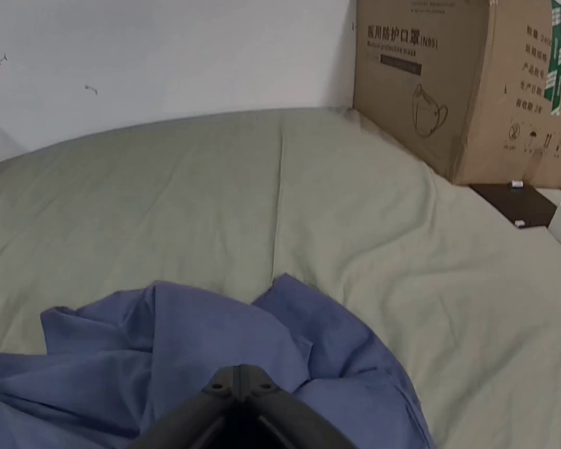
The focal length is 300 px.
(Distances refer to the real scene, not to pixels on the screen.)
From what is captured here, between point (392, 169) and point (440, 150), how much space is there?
13.9 cm

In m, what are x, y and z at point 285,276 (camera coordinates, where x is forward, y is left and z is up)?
(0.336, -0.006, -0.059)

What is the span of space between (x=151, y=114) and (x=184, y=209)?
25.34 inches

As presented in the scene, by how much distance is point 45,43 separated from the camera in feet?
2.197

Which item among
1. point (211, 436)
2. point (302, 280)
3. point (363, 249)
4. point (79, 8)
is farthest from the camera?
point (79, 8)

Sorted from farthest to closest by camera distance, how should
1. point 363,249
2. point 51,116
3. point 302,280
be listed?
point 51,116, point 363,249, point 302,280

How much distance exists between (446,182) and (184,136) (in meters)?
0.671

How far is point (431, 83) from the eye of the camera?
0.607m

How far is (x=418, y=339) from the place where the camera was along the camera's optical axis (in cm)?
28.6

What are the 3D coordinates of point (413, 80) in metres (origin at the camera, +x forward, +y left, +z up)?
(0.671, -0.349, 0.368)

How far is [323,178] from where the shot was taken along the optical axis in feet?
1.850

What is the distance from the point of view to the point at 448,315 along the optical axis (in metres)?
0.311

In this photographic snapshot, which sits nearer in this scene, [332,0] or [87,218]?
[87,218]

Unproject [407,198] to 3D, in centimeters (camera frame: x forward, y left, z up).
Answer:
(51.8, -23.2, 5.0)

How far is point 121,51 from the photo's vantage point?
2.551 ft

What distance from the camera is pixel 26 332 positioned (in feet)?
0.844

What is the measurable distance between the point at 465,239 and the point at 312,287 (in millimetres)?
283

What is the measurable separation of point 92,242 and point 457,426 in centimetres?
53.0

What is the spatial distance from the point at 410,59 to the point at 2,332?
98.5cm

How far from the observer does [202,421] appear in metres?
0.068

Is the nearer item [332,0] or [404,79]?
[404,79]

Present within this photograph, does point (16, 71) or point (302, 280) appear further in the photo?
point (16, 71)

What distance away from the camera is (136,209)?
0.474 metres
